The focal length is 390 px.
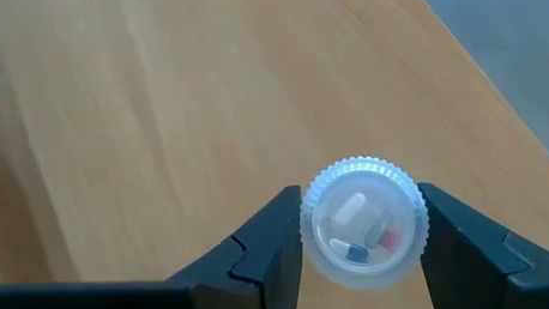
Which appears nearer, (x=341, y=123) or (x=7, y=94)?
(x=341, y=123)

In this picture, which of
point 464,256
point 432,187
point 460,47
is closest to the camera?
point 464,256

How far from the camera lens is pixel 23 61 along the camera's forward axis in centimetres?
20.6

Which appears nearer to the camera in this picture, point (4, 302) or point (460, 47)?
point (4, 302)

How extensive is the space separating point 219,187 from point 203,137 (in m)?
0.02

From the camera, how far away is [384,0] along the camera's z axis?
18.0cm

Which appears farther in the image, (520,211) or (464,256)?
(520,211)

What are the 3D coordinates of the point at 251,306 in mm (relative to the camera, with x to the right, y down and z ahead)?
(-3, 21, 56)

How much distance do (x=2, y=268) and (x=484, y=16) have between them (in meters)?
1.32

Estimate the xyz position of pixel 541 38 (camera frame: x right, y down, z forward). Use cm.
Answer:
(83.9, -36.4, 110.7)

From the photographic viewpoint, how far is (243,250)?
0.07 meters

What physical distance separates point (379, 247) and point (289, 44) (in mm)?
119

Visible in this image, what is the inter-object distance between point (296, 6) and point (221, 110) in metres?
0.06

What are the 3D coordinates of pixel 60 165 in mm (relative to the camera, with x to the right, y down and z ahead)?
(-95, 5, 187)

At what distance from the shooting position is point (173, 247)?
0.17 meters

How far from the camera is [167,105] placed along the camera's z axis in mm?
185

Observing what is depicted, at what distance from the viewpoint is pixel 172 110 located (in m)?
0.18

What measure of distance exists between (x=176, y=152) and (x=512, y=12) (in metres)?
1.34

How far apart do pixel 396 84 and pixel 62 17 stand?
0.562ft

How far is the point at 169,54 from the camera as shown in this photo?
0.19 m

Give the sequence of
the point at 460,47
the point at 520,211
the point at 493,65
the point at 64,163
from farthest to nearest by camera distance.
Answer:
the point at 493,65, the point at 64,163, the point at 460,47, the point at 520,211

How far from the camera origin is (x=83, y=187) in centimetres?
18.2

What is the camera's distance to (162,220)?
0.17 m
